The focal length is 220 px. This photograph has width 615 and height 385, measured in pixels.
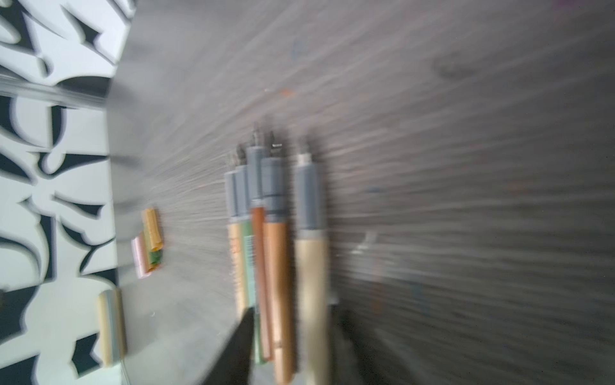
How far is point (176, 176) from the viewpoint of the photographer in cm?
23.0

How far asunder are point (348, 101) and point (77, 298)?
885mm

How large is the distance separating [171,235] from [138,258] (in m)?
0.112

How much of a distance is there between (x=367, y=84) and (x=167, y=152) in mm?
242

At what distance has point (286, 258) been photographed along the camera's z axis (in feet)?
0.355

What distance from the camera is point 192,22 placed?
0.623ft

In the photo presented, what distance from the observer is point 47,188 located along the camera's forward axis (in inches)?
23.02

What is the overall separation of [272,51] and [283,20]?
14 millimetres

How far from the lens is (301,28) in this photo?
0.338 ft

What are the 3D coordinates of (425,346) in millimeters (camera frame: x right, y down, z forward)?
(43, 47, 71)

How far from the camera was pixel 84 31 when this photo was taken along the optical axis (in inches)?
17.00

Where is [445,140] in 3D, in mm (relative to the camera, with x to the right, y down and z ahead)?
(46, -15, 65)

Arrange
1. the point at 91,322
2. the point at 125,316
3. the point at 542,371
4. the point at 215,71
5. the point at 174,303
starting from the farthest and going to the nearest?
the point at 91,322
the point at 125,316
the point at 174,303
the point at 215,71
the point at 542,371

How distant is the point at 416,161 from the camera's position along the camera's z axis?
71 millimetres

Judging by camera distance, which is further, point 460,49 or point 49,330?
point 49,330

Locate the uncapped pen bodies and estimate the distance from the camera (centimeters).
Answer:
[269,250], 10.7 centimeters

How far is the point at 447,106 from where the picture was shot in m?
0.065

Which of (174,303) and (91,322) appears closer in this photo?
(174,303)
